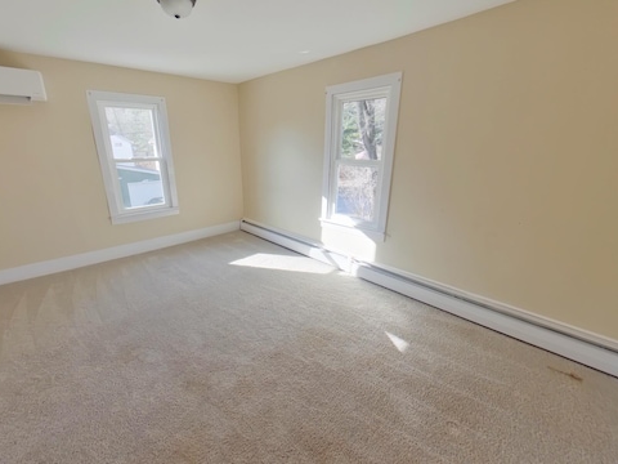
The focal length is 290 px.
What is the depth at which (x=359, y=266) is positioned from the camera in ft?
10.3

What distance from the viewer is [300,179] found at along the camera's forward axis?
11.9 feet

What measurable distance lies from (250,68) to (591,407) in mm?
3990

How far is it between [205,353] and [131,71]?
325 cm

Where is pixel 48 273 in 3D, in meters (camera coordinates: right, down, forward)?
(-2.92, 0.47, 2.92)

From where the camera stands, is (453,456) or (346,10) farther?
(346,10)

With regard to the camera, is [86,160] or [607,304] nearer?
[607,304]

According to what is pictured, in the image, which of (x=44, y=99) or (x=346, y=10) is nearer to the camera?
(x=346, y=10)

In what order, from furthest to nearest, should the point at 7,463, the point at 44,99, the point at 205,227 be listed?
the point at 205,227 → the point at 44,99 → the point at 7,463

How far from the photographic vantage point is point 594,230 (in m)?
1.93

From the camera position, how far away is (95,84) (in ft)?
9.52

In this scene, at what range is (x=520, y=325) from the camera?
88.7 inches

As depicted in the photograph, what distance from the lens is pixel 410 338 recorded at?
2.23 metres

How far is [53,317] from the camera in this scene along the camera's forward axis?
2216mm

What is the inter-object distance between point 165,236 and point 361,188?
272cm

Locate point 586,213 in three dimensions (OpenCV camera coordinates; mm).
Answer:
(1672, -114, 1941)

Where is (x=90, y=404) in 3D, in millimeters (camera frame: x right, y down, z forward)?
(-1246, 974, 1506)

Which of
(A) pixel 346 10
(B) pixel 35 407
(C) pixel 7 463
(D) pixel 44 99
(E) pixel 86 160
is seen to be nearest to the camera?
(C) pixel 7 463

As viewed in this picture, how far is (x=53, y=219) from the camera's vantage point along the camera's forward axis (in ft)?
9.45

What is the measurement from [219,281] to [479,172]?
251 cm

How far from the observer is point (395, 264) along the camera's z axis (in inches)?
114

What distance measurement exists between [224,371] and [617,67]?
9.32 feet

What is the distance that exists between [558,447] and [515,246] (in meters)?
1.21
